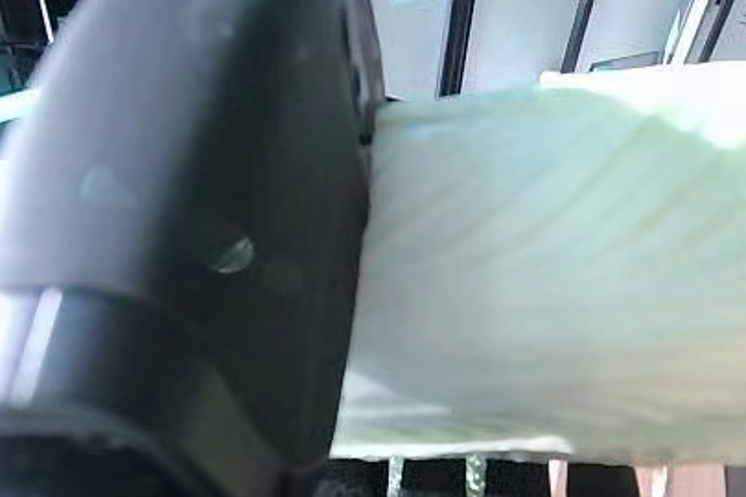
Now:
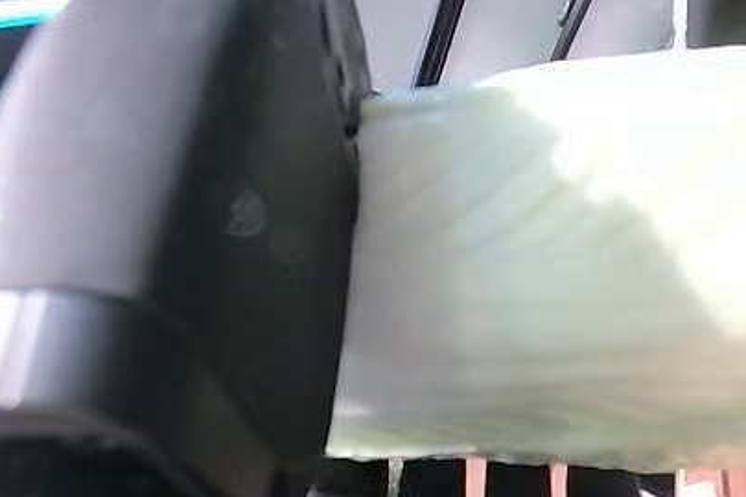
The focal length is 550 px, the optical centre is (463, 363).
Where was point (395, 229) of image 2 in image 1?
moved
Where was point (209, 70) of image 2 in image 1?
moved
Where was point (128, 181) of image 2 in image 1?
moved
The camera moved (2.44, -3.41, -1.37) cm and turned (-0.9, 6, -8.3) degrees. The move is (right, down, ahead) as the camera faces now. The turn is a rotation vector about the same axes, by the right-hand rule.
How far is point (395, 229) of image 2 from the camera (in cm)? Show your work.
Match in image 1: it moved, so can't triangulate
Depth by eye ≈ 8.5 cm
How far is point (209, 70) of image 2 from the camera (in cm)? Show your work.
Match in image 1: it moved, so can't triangulate
Depth by eye ≈ 5.2 cm
